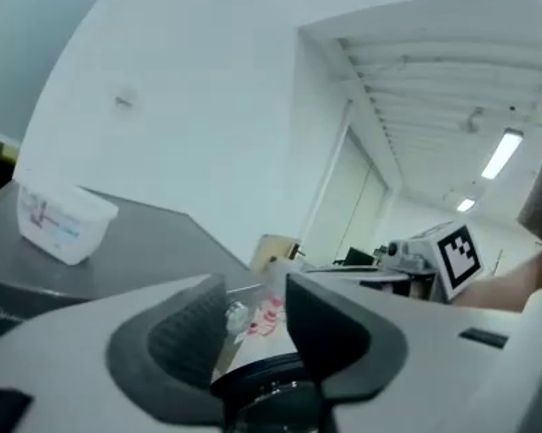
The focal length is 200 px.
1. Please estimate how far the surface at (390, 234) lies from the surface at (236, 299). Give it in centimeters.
565.9
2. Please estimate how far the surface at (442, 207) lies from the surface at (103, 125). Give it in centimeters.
635.8
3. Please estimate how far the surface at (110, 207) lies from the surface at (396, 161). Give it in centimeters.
460.0
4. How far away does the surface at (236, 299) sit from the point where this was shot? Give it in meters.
0.424
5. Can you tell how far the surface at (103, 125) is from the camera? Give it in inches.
27.6
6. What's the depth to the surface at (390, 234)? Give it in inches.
199.8
